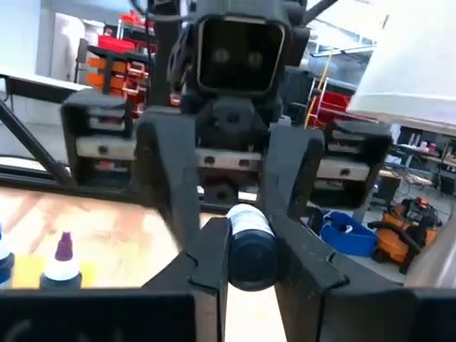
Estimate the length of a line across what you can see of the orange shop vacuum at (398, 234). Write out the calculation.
True size ≈ 66.3 cm
Endpoints: (376, 261), (427, 201)
Size in the image = √((427 - 376)² + (261 - 201)²) = 79 px
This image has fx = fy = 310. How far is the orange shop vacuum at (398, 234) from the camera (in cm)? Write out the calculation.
Depth = focal length · true size / size in the image = 310 · 66.3 / 79 = 260.2 cm
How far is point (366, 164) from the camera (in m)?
0.184
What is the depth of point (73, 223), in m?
0.514
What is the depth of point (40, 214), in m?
0.519
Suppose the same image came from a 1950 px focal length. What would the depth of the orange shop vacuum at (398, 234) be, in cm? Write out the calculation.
Depth = focal length · true size / size in the image = 1950 · 66.3 / 79 = 1636.5 cm
